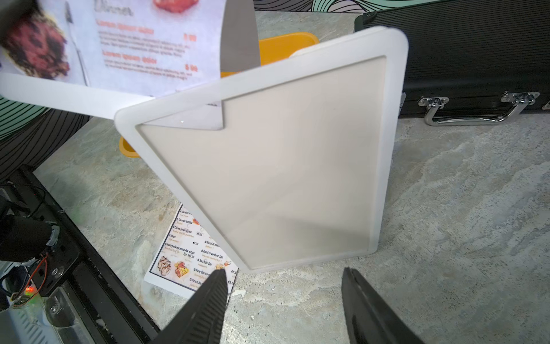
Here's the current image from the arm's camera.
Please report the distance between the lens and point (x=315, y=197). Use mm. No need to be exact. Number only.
161
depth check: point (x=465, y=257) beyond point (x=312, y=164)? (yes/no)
yes
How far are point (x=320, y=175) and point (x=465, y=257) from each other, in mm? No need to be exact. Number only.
209
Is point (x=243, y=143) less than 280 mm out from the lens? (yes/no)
yes
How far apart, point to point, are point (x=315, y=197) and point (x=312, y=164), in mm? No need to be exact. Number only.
34
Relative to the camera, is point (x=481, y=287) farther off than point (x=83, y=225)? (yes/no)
no
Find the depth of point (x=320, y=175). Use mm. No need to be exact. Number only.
147
